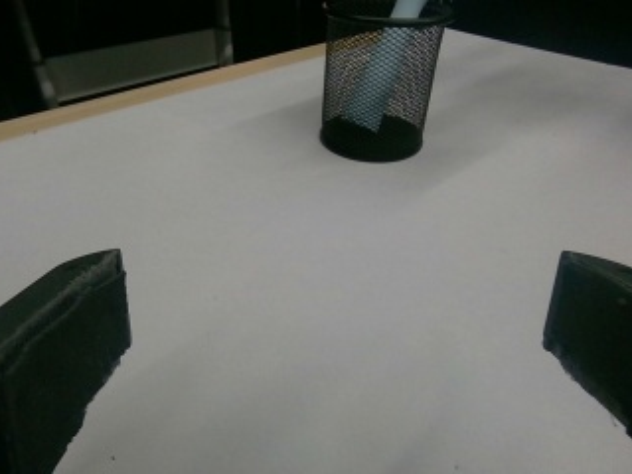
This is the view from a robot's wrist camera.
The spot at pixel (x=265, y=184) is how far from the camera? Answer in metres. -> Approximately 0.294 metres
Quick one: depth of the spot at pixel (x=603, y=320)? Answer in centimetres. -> Approximately 7.7 centimetres
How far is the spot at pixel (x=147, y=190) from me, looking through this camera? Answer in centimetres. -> Approximately 28.1 centimetres
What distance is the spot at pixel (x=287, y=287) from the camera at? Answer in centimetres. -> Approximately 21.8 centimetres
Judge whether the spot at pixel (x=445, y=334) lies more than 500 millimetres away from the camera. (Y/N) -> N
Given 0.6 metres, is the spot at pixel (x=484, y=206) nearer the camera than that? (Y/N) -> Y
